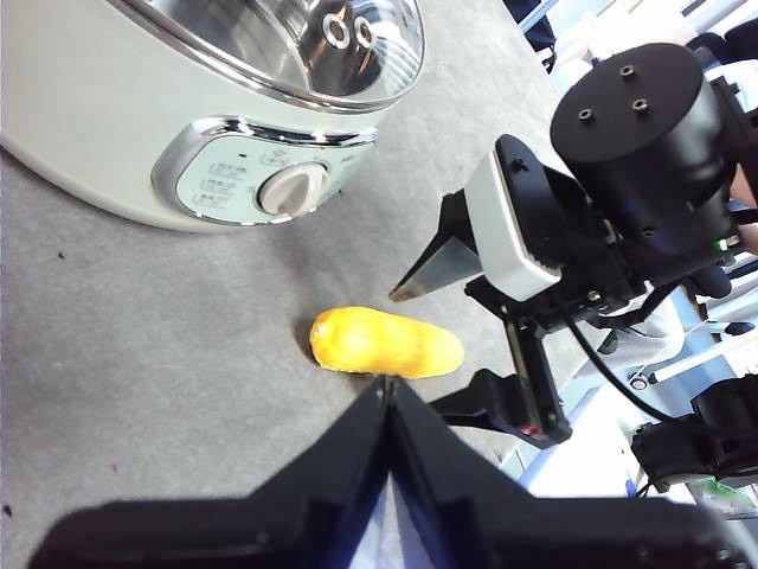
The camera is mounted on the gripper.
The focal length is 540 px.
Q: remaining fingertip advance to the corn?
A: 0.188 meters
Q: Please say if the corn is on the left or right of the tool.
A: left
